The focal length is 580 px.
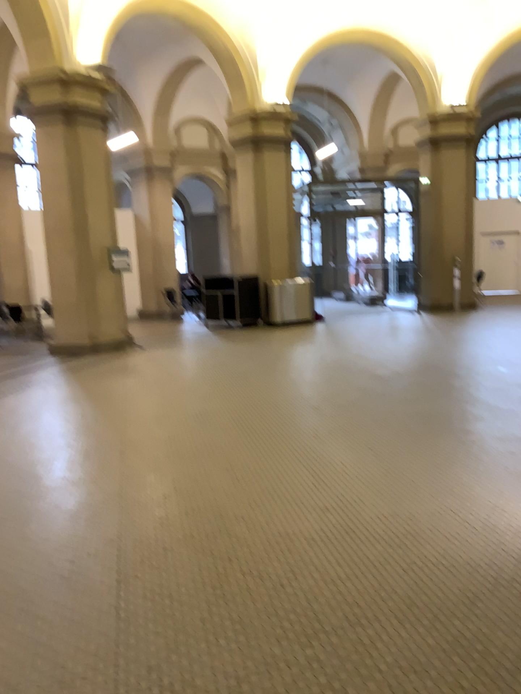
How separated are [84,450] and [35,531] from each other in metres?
1.36

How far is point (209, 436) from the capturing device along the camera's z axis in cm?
493

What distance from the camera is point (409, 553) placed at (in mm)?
2906

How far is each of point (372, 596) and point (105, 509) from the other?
5.89 ft

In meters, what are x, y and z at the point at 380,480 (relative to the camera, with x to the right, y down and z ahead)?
(0.79, 0.90, 3.86)

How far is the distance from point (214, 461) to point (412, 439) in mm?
1579

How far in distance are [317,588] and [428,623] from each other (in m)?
0.51

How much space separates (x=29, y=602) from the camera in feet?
8.71

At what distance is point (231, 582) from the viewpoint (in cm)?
272

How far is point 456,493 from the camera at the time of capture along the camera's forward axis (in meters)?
3.58

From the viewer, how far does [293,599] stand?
2566 millimetres

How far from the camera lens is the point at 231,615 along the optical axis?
97.5 inches

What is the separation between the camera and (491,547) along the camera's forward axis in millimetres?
2920

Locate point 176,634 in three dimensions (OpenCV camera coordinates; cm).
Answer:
(-35, 119, 237)

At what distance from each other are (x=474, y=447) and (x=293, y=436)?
4.68 ft

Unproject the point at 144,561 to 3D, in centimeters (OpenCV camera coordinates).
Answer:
(-60, 111, 296)

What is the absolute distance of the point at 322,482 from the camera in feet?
12.7
